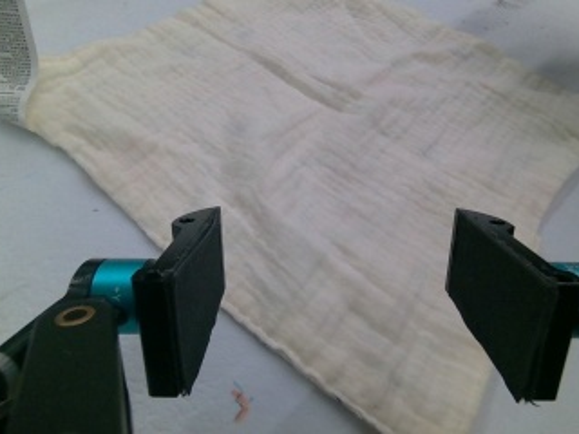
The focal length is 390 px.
Query: Which is the more faraway one, the spot at pixel (380, 295) or the printed tag located at (2, 56)?
Result: The printed tag located at (2, 56)
Query: Estimate depth: the spot at pixel (426, 141). I need it in cm. A rough figure will do.
Result: 24 cm
Query: The spot at pixel (391, 185) and the spot at pixel (176, 304): which is further from the camera?
Result: The spot at pixel (391, 185)
Query: Could you tell me how far apart the printed tag located at (2, 56) and the spot at pixel (380, 295) really are in cm? A rough figure will do.
Result: 23 cm
